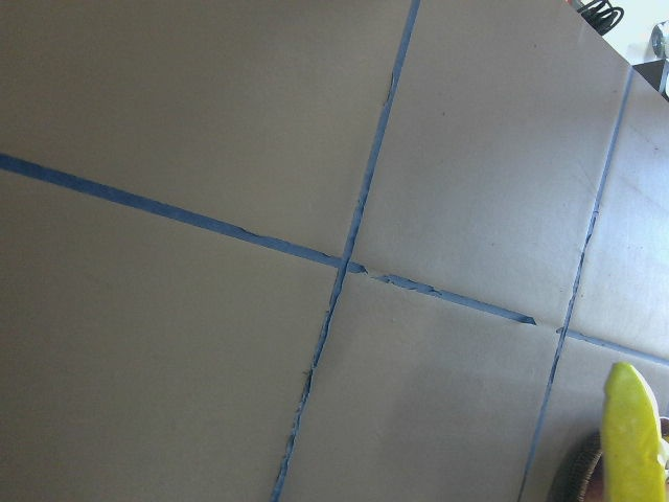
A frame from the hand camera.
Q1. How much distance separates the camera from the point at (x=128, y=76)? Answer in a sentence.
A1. The z-distance from the camera to the point at (x=128, y=76) is 35 cm.

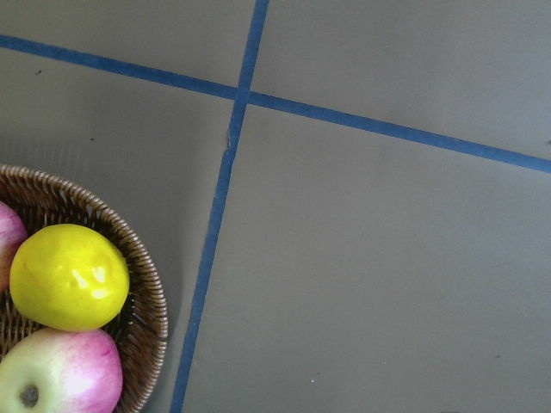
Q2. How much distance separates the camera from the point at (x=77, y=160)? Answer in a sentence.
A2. The z-distance from the camera to the point at (x=77, y=160) is 32 cm.

